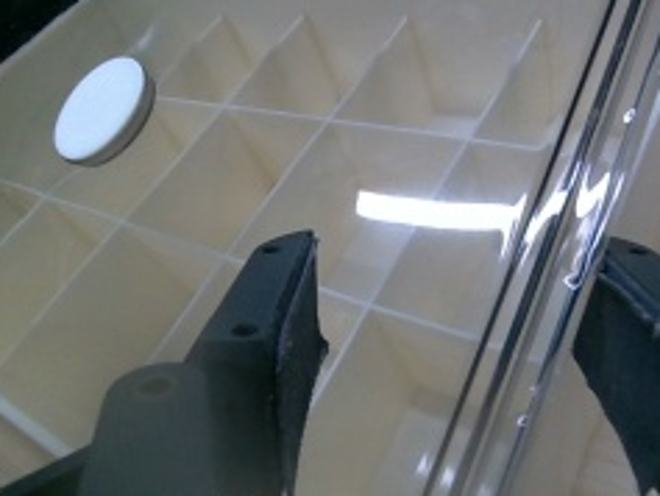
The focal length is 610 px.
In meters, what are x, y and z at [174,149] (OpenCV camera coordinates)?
(-0.075, -0.048, 0.304)

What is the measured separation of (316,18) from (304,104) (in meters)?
0.039

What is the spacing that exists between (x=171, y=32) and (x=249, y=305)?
28.4cm

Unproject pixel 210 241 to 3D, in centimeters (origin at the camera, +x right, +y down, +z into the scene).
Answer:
(-4.8, -0.3, 25.5)

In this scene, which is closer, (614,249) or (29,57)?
(614,249)

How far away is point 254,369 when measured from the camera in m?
0.072

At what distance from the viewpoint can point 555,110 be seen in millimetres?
224

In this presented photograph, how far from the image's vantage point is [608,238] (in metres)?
0.094

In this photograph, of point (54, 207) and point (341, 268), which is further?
point (54, 207)

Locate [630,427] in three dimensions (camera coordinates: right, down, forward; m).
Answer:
(0.041, 0.025, 0.079)

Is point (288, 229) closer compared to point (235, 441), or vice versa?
point (235, 441)

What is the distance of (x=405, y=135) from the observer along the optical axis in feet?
0.658

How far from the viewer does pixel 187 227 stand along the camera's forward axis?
24.7 centimetres

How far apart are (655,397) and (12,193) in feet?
0.961

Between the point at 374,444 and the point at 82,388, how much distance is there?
0.363 feet

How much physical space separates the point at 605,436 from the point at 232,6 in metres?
0.252

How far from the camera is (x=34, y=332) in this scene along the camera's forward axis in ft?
0.703

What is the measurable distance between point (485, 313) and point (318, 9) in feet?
0.511

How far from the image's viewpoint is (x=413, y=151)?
20.5 centimetres

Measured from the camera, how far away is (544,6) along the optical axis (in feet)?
0.667

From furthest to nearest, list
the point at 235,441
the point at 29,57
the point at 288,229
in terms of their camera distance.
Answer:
the point at 29,57 → the point at 288,229 → the point at 235,441

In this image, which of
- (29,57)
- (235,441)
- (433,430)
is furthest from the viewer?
(29,57)

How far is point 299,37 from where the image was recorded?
0.901 ft
